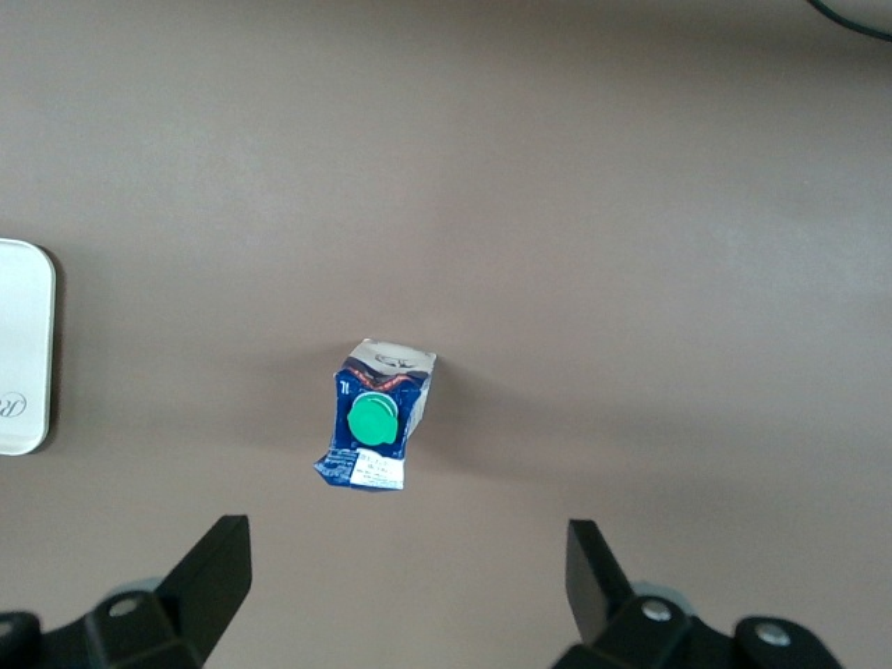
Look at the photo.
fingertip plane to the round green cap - 177 millimeters.
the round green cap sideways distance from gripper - Left by 36 millimeters.
